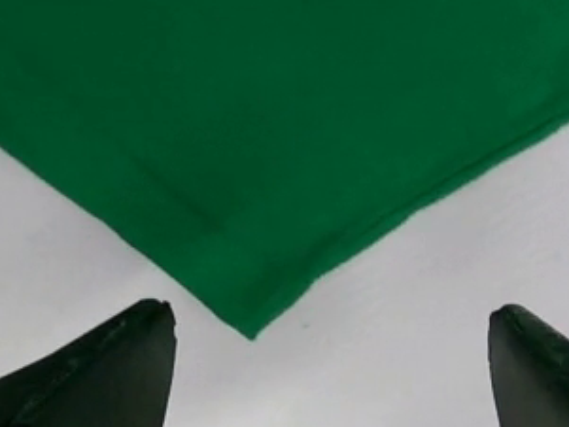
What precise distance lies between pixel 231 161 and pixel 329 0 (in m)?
0.049

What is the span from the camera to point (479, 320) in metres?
0.239

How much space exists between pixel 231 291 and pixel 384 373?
6.5 cm

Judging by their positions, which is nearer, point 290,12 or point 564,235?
point 290,12

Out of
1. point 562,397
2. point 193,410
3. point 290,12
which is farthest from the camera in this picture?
point 193,410

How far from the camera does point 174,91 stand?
0.185 metres

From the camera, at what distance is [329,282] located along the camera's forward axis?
223mm

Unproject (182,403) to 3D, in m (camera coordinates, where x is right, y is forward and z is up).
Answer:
(-0.033, 0.244, -0.062)

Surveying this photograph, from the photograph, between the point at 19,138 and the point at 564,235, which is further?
the point at 564,235

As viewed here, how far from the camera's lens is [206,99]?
0.614 ft

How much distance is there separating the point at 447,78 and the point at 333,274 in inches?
2.70

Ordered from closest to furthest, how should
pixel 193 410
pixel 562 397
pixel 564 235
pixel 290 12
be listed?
1. pixel 562 397
2. pixel 290 12
3. pixel 564 235
4. pixel 193 410

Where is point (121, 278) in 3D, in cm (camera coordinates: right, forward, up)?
(-4.6, 21.5, -1.9)

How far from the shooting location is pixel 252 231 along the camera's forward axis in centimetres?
20.9

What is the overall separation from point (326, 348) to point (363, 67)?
0.097 meters

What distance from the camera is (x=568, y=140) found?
0.205 metres

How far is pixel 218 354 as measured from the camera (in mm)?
235

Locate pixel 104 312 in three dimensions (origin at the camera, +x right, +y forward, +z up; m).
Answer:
(-0.052, 0.221, -0.029)

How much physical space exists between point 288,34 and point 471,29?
0.046 metres

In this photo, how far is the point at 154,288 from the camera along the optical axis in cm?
21.8

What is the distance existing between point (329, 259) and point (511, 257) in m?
0.059

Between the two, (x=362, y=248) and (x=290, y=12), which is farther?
(x=362, y=248)

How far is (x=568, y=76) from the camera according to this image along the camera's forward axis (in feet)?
0.627
